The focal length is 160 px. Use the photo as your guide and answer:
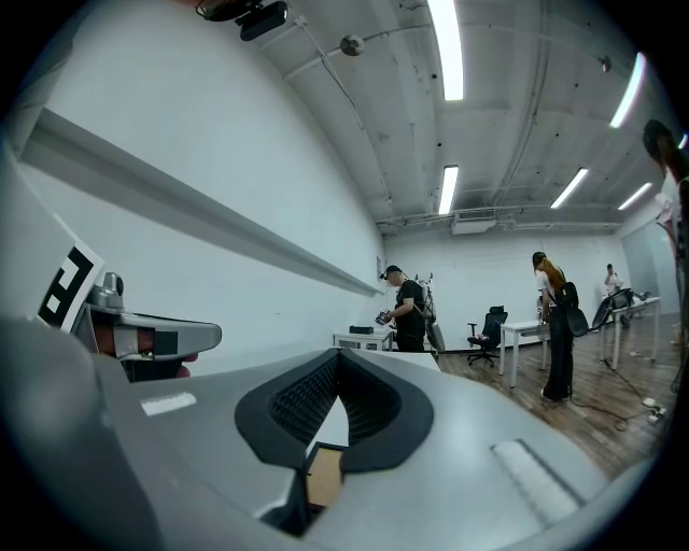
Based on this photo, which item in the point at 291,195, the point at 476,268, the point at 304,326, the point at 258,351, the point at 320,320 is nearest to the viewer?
the point at 258,351

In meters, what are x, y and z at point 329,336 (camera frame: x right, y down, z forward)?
(-0.137, 0.698, 1.700)

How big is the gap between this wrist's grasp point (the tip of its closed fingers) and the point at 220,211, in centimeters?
92.3

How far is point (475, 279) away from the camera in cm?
307.9

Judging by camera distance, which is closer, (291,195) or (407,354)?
(407,354)

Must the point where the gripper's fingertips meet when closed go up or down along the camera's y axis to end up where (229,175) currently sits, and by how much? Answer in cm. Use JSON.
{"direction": "up", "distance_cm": 54.2}

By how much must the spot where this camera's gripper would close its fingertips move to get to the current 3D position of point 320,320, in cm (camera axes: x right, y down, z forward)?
(-21.4, 42.5, 146.6)

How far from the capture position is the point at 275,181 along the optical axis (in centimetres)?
96.6

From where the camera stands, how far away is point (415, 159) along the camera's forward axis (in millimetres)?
2151

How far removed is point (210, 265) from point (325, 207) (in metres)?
1.181

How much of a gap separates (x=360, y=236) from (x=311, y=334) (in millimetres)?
1648

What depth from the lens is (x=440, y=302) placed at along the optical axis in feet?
10.810

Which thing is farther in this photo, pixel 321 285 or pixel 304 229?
pixel 321 285

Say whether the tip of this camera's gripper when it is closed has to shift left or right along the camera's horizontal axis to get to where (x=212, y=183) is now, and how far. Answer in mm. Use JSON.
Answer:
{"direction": "left", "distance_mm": 595}

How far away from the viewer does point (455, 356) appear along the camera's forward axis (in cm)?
272.2

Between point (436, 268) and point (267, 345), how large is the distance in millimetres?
3742

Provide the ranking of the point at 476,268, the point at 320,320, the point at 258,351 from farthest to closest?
the point at 476,268, the point at 320,320, the point at 258,351

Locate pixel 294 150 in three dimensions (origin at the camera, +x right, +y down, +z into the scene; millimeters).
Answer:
(-406, -1025, 1168)

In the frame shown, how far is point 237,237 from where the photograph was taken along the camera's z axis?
0.858 m

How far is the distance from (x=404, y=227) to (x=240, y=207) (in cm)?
381.0

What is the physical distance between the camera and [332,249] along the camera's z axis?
1.607 m

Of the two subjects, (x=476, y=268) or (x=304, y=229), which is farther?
(x=476, y=268)

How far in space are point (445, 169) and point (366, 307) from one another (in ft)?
8.126

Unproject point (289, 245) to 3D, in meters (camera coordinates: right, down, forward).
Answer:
(-0.385, -0.186, 1.140)

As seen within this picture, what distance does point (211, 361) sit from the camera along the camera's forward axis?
1.908 feet

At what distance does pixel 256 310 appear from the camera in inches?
36.89

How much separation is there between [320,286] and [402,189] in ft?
8.169
